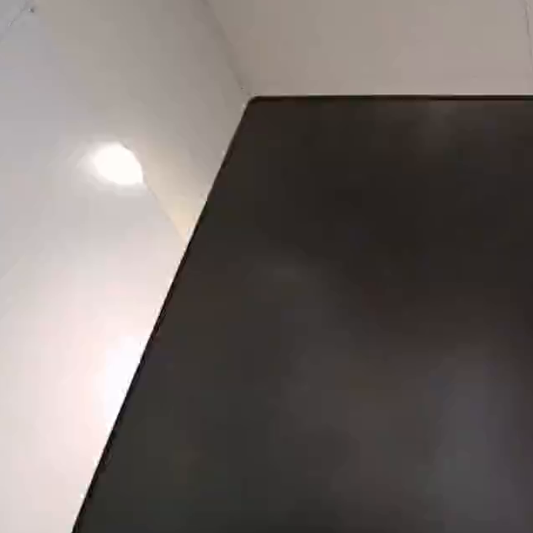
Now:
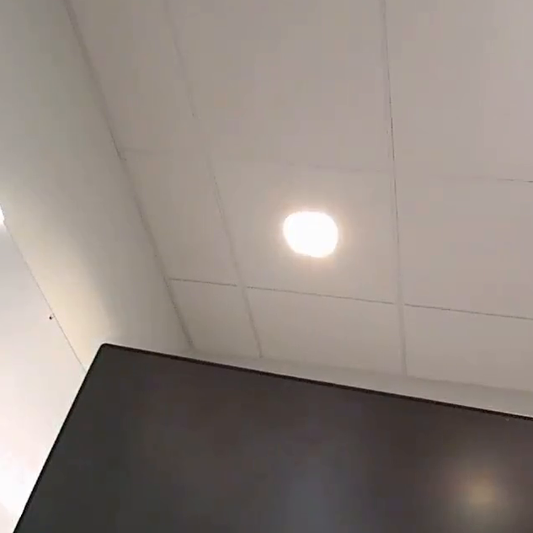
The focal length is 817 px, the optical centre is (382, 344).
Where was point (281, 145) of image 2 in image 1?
[410, 60]
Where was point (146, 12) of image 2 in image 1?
out of view
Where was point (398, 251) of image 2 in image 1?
out of view
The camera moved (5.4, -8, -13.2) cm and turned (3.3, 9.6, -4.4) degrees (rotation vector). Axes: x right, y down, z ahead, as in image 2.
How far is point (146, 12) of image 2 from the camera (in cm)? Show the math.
In image 1: out of view, so can't triangulate
Estimated depth: about 222.2 cm
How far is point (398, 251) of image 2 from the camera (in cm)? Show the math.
In image 1: out of view, so can't triangulate
Estimated depth: about 276.6 cm
